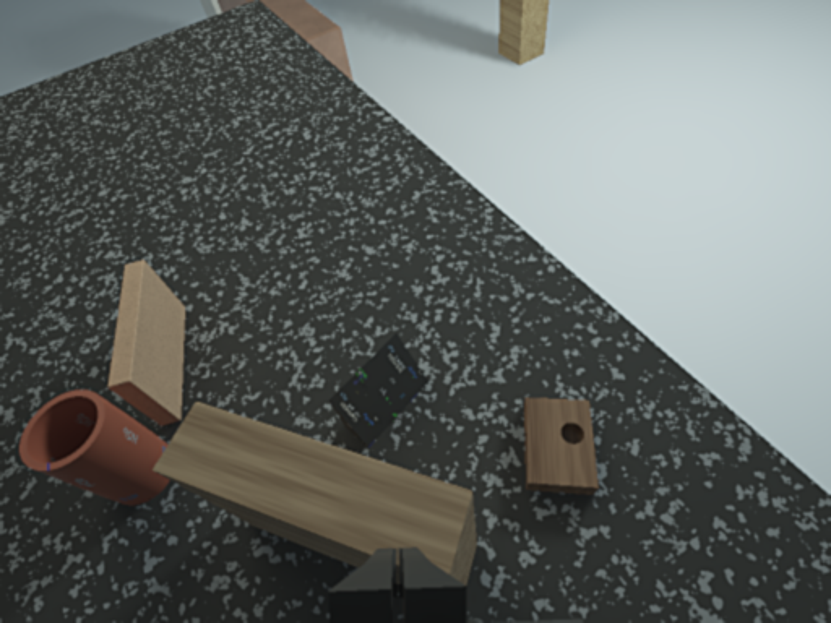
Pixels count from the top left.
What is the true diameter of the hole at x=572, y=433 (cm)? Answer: 1.7 cm
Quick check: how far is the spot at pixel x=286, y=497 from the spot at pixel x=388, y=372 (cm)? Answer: 15.6 cm
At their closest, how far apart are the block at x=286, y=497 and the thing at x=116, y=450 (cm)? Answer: 7.9 cm
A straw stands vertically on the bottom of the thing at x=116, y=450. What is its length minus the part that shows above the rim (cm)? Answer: 8.4 cm
